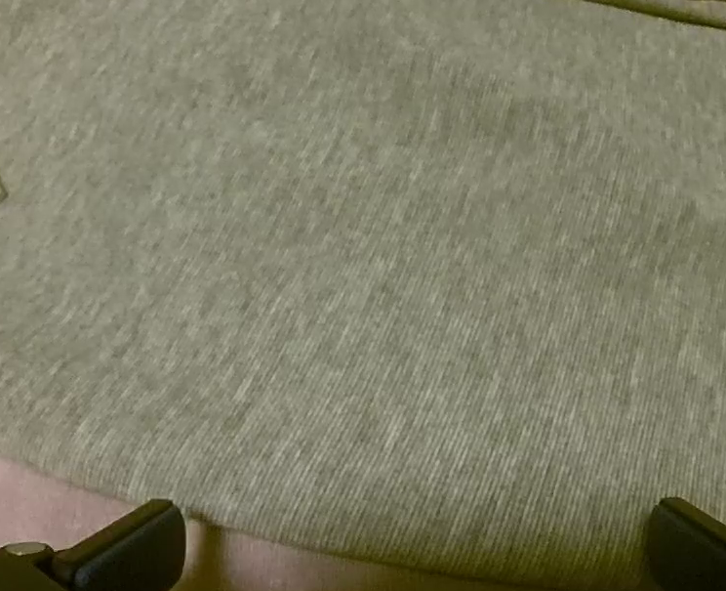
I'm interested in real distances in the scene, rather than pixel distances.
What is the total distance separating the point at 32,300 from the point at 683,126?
0.205 meters

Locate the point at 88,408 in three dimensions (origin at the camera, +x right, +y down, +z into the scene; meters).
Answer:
(-0.069, 0.027, 0.172)

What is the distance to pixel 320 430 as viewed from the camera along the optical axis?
0.166m

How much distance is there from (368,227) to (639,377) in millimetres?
80

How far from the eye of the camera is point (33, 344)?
0.183 meters

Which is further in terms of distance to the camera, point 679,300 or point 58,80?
point 58,80

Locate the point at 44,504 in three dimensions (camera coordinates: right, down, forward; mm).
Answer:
(-78, 49, 161)

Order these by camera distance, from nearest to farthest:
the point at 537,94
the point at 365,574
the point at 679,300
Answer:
1. the point at 365,574
2. the point at 679,300
3. the point at 537,94

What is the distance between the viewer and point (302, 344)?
0.179m

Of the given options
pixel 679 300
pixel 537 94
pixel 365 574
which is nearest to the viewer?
pixel 365 574

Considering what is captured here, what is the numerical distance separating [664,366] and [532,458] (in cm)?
4.2

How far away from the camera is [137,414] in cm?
17.0

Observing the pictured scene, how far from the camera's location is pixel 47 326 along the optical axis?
186 millimetres

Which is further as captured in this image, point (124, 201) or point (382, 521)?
point (124, 201)

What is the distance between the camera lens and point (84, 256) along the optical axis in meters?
0.198

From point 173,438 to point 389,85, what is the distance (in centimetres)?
12.1

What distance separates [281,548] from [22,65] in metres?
0.202

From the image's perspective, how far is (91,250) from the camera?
199 mm

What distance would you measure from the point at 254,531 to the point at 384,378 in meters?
0.047

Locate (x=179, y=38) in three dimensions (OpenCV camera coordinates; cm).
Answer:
(-6.3, -8.7, 23.3)

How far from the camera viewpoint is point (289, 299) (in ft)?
0.610

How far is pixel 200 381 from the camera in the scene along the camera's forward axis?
175 millimetres
